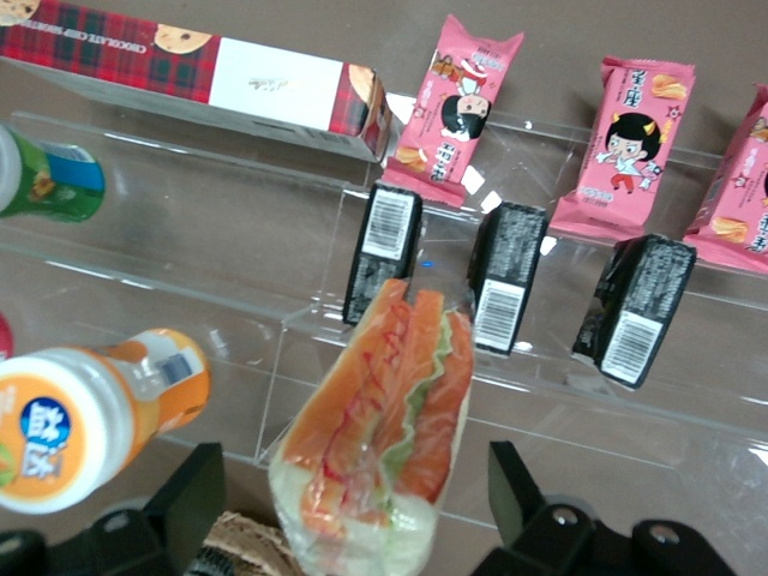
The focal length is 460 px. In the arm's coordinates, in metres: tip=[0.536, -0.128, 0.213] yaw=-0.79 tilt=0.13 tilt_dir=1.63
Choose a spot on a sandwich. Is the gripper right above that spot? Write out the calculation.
Sandwich: pixel (384, 420)
Spot straight below the gripper: (360, 447)
Offset right in the image ≈ 0.010 m
Offset up in the image ≈ 0.013 m
Image right, in the arm's axes = (cos(yaw), sin(yaw)) = (cos(-0.79), sin(-0.79)) = (0.704, -0.710)
Image up, in the arm's axes = (-sin(yaw), cos(yaw)) = (0.710, 0.704)
Move = offset right × image right + offset up × image up = 0.010 × (0.704, -0.710) + 0.013 × (0.710, 0.704) = (0.016, 0.002) m
Goal = tip + move = (0.536, -0.128) + (0.016, 0.002) = (0.552, -0.126) m
Distance to move = √(0.016² + 0.002²) = 0.016 m
Lined up (within 0.02 m)? 0.016 < 0.02, so yes
